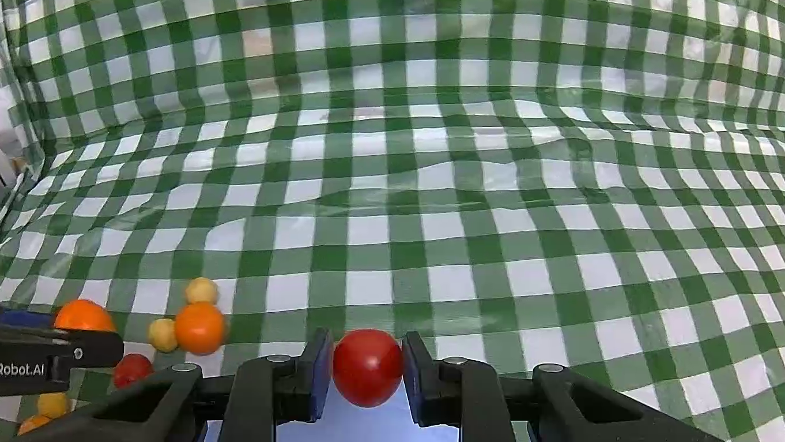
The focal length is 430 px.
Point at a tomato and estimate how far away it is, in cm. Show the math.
Location: (366, 356)
Edges: (367, 329), (367, 407)
Span in pixels = 407 - 329 = 78 px
Physical span ≈ 2.6 cm
Distance from the camera = focal length · physical span / span in pixels = 430 · 2.6 / 78 = 14.3 cm
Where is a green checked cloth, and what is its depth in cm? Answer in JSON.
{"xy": [514, 108], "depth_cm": 46.1}
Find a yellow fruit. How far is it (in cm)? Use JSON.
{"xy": [162, 335], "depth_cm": 28.9}
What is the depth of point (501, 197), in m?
0.373
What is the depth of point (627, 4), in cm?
39.0
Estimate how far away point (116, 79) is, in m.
0.451
